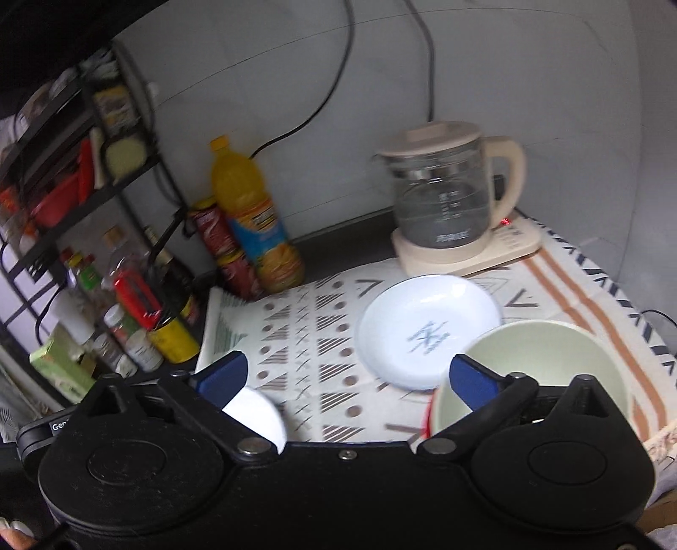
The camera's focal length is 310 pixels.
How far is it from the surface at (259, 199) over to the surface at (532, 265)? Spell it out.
forty-three centimetres
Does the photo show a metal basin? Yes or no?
no
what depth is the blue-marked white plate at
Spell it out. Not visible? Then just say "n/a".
thirty-nine centimetres
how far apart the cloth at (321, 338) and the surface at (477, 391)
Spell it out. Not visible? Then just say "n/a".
thirty-five centimetres
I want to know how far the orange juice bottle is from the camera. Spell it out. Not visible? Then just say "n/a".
forty-six centimetres
